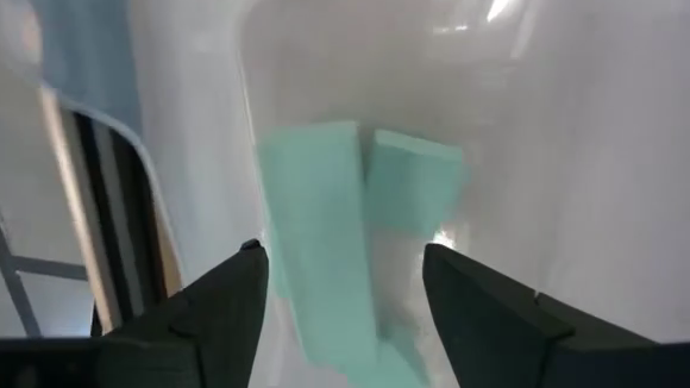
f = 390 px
<question>What distance along the pointing axis separates the jaws from the light teal block at (416, 174)?
a: 31 mm
b: 16 mm</question>
<answer>a: 31 mm</answer>
<question>how far to strafe and how far to raise or lower to aim at the light teal block at (416, 174)
a: right 26 mm, up 15 mm
b: left 26 mm, up 15 mm</question>
<answer>a: right 26 mm, up 15 mm</answer>
